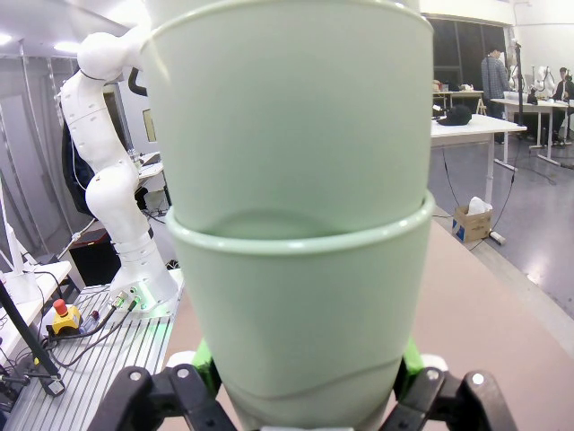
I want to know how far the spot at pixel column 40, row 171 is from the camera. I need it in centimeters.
322.2
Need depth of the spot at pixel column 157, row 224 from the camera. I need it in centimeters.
239.1
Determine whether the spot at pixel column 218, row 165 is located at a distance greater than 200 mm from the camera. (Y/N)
N
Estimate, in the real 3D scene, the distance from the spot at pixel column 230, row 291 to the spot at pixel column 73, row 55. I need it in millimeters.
5243
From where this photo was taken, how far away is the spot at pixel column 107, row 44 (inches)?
21.9
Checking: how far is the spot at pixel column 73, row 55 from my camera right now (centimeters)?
348.4
